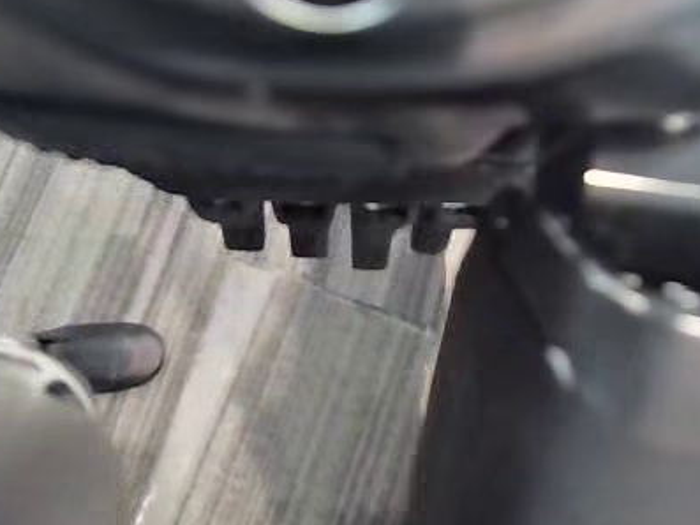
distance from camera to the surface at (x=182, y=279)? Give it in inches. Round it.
23 in

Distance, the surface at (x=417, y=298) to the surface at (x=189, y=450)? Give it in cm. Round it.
31 cm

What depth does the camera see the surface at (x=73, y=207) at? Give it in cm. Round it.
55 cm

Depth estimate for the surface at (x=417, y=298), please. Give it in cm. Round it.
65 cm

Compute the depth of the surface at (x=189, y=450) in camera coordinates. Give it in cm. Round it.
57 cm

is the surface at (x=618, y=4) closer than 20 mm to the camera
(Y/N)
N

